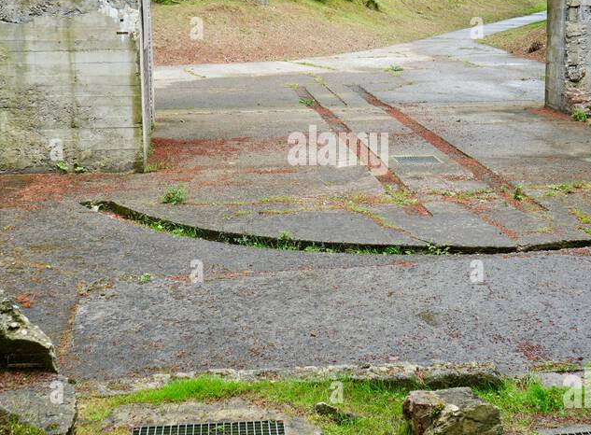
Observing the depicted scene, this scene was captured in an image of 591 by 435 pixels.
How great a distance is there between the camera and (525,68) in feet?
74.2

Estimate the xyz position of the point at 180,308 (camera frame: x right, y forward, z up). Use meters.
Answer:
(-0.84, 7.08, -0.67)

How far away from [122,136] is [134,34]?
1178 millimetres

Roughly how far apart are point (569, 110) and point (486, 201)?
603 centimetres

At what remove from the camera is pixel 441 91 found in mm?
18507

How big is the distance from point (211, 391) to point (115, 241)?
342 centimetres

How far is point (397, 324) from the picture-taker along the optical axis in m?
6.69

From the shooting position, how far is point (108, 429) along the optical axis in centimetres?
508

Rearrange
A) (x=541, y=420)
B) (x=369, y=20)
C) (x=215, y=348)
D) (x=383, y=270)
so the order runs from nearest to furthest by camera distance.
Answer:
(x=541, y=420) < (x=215, y=348) < (x=383, y=270) < (x=369, y=20)

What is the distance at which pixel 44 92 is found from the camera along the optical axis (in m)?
10.9

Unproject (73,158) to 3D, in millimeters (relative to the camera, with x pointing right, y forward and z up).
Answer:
(-2553, 11073, 686)

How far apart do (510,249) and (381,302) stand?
1783 millimetres

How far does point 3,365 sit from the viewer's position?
5.06 m

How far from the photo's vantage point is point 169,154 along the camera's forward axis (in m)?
12.2

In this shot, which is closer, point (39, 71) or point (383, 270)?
point (383, 270)

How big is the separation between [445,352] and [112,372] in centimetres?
213

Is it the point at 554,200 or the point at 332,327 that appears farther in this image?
the point at 554,200

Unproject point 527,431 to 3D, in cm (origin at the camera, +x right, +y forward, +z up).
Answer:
(124, 508, -115)

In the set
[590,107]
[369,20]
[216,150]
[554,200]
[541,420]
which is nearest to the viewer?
[541,420]

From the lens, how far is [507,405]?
5.39 m

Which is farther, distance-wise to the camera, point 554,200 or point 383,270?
point 554,200

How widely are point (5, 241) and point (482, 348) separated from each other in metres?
4.51

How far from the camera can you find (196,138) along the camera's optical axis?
43.8 ft
